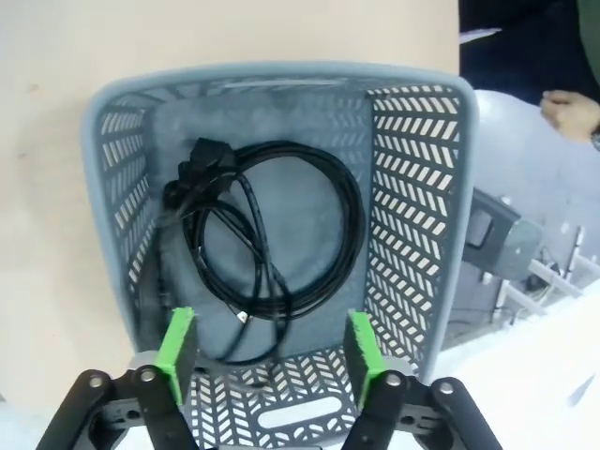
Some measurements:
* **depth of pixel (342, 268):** 13.2 in
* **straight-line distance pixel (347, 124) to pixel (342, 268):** 5.5 in
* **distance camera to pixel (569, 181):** 69.2 in
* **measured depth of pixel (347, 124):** 11.5 in
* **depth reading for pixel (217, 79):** 5.7 in
